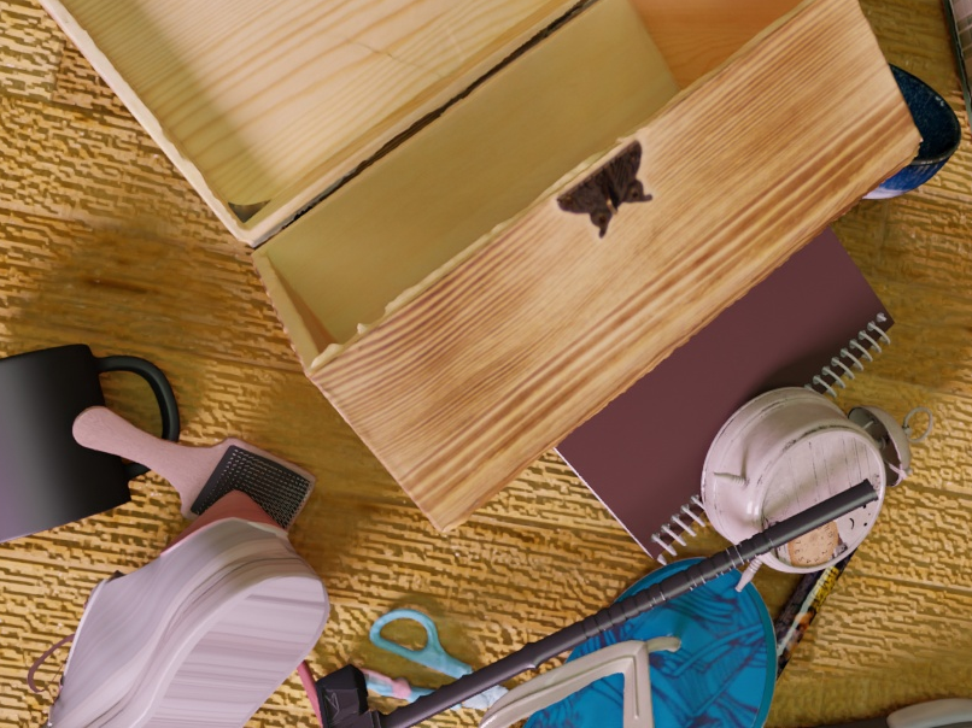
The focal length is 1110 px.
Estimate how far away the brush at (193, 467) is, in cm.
58.7
